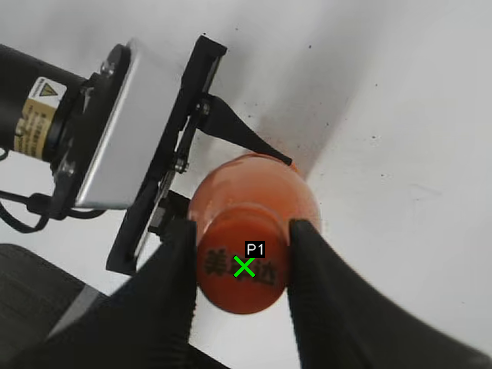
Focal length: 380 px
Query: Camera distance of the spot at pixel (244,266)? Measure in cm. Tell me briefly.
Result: Seen from the camera, the spot at pixel (244,266) lies at a depth of 11.3 cm.
